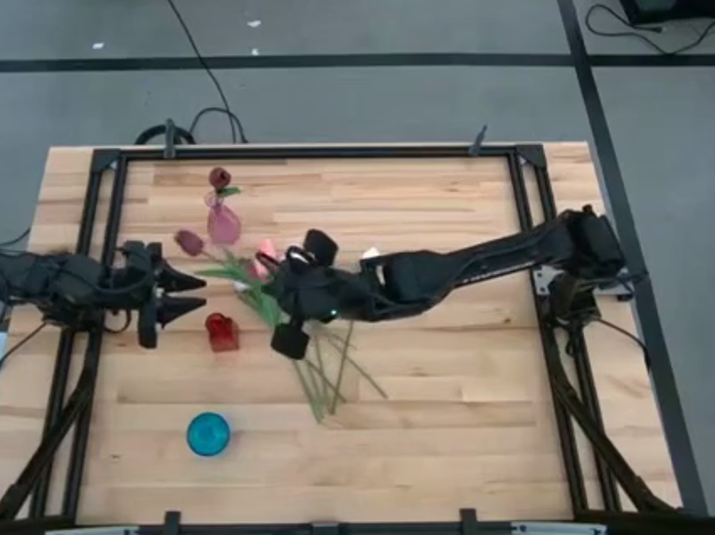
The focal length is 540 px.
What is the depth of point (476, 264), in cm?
66.1
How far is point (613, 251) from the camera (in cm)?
67.2
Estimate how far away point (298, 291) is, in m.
0.72
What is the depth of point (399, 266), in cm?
67.7
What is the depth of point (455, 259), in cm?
67.1
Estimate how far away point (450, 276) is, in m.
0.66
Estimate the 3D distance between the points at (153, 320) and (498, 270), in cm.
48.3
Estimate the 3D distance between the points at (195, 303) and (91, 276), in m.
0.17
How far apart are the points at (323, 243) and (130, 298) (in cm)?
31.1
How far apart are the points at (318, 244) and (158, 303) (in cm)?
26.1
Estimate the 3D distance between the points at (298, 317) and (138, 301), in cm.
25.7
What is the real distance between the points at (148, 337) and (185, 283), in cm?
12.7
